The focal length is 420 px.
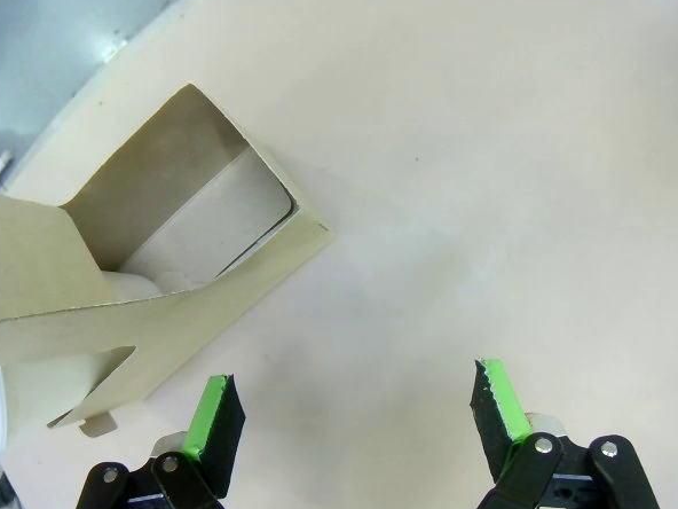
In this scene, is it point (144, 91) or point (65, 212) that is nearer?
point (65, 212)

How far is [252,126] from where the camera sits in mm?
264

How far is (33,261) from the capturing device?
0.392 feet

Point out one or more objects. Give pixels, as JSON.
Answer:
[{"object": "cardboard carrier", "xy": [156, 286]}]

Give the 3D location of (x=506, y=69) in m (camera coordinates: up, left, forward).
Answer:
(0.123, -0.109, 0.240)

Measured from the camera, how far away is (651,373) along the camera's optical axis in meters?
0.201

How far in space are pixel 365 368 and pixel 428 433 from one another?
0.178 ft

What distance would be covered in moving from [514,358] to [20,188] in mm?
422

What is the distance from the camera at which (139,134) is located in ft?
0.568

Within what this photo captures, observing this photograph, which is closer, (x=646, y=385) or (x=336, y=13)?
(x=646, y=385)

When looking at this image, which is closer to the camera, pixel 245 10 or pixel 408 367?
pixel 408 367

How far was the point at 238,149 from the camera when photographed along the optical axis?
255 mm

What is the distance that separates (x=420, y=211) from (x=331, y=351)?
9.7 centimetres

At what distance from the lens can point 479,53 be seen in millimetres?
244

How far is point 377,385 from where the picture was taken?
0.758 feet

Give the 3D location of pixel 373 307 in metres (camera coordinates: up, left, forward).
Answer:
(-0.031, -0.020, 0.237)

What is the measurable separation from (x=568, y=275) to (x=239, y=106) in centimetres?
23.8

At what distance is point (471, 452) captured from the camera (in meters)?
0.217
